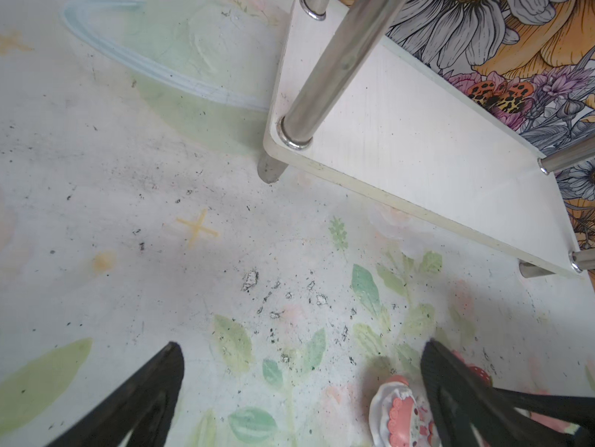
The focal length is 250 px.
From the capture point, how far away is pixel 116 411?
0.217 feet

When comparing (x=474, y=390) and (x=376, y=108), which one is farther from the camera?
(x=376, y=108)

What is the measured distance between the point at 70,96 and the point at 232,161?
0.126m

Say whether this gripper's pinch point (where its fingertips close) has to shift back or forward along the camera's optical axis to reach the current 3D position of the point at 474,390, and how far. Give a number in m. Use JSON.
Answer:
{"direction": "back", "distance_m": 0.026}

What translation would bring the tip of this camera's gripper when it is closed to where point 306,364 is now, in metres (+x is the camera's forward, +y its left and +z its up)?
(0.118, -0.006, -0.063)

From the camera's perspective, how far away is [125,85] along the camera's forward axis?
8.50 inches

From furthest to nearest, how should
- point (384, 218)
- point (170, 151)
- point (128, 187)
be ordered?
point (384, 218), point (170, 151), point (128, 187)

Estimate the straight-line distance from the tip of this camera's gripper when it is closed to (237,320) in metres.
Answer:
0.118

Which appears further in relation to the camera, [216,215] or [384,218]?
[384,218]

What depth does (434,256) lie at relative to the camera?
1.072ft

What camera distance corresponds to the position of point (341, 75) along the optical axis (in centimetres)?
13.9

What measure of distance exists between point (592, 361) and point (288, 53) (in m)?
0.666

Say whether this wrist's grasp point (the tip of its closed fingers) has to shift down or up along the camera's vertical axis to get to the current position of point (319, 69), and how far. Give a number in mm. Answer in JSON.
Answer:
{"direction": "up", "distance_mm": 133}

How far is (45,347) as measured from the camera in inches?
6.01

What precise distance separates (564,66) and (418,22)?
32.5cm

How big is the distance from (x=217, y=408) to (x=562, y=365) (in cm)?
51.5

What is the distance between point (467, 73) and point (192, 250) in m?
0.655

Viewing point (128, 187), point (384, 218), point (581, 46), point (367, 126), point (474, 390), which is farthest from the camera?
point (581, 46)

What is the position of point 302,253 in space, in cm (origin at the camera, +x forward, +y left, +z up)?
(24.3, -0.5, -2.6)

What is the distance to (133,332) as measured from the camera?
6.76 inches

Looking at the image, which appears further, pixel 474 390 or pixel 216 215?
pixel 216 215

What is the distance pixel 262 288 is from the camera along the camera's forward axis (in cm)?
21.7

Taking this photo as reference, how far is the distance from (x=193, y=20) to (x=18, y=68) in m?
0.158

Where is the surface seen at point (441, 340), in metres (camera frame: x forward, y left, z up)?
(0.289, -0.167, -0.125)

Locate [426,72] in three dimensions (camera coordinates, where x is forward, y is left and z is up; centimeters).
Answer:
(48.0, -25.7, 28.0)

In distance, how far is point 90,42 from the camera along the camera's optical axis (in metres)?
0.214

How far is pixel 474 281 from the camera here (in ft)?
1.142
